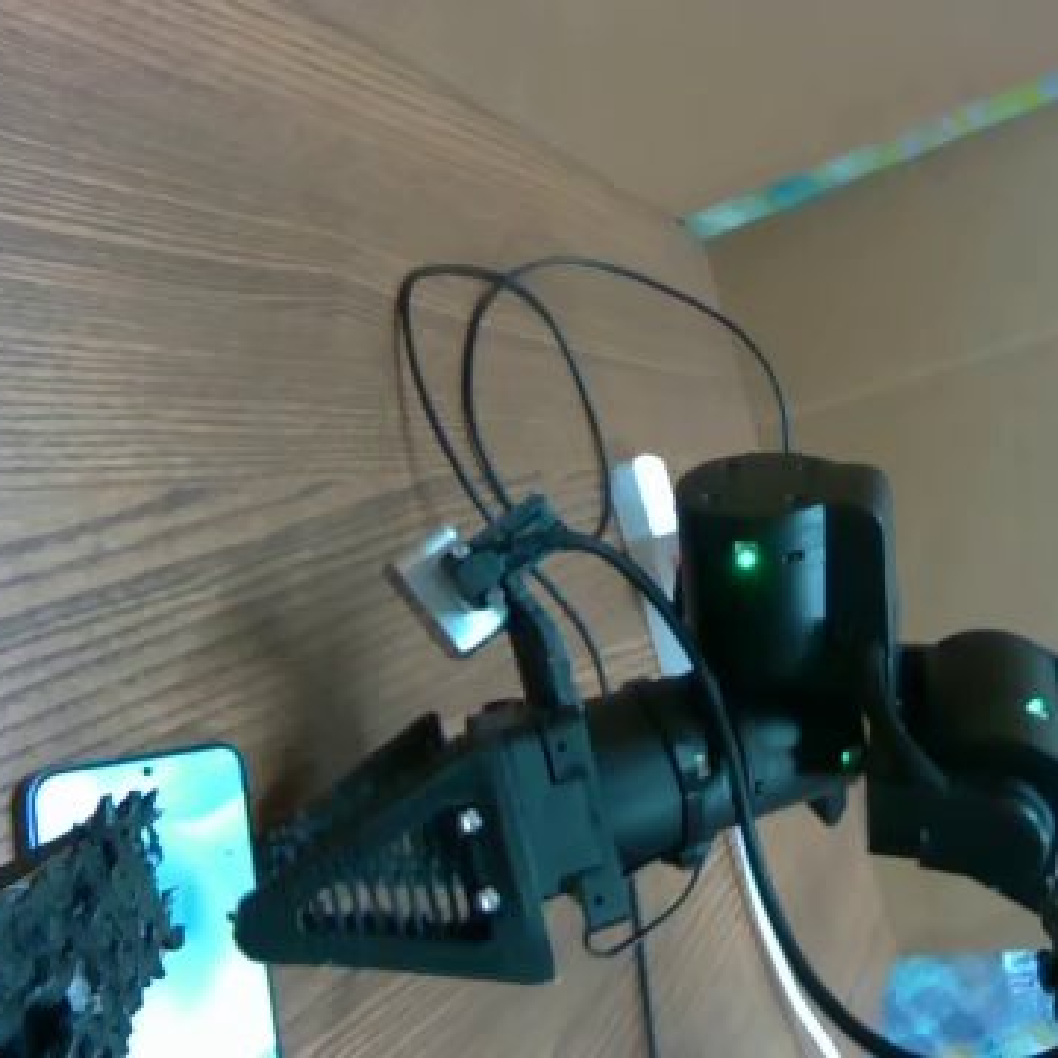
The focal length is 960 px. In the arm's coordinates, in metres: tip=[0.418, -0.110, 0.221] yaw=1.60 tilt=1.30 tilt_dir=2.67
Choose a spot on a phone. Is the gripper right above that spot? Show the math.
Phone: pixel (198, 997)
Spot straight below the gripper: left of the picture
Error right in the picture ~ 0.134 m
Error up in the picture ~ 0.009 m
Picture right, in the arm's axes = (cos(yaw), sin(yaw)) = (cos(1.60), sin(1.60)) = (-0.029, 1.000)
Picture up, in the arm's axes = (-sin(yaw), cos(yaw)) = (-1.000, -0.029)
Move = error right * picture right + error up * picture up = 0.134 * (-0.029, 1.000) + 0.009 * (-1.000, -0.029) = (-0.013, 0.134) m
Goal = tip + move = (0.418, -0.110) + (-0.013, 0.134) = (0.405, 0.024) m
Length of the move = sqrt((-0.013)**2 + 0.134**2) = 0.135 m
Lined up (within 0.02 m)? 0.135 >= 0.02, so no
